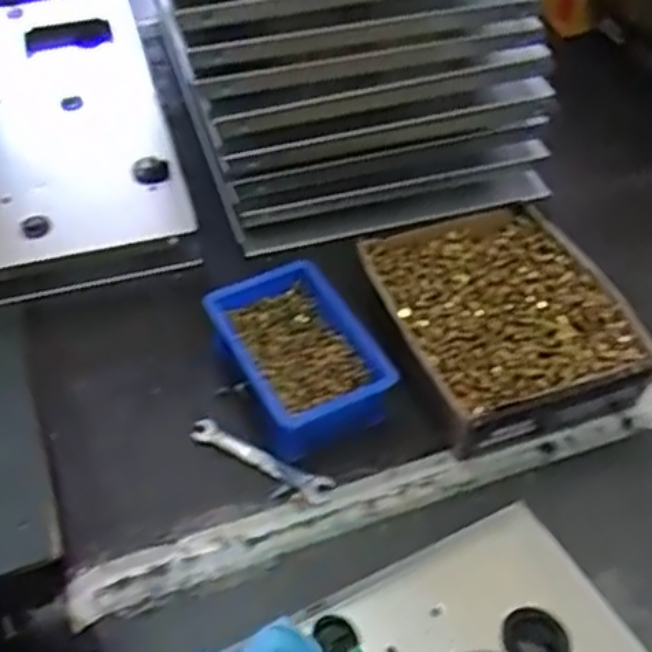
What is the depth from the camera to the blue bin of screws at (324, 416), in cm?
69.9
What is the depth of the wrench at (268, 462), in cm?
66.5
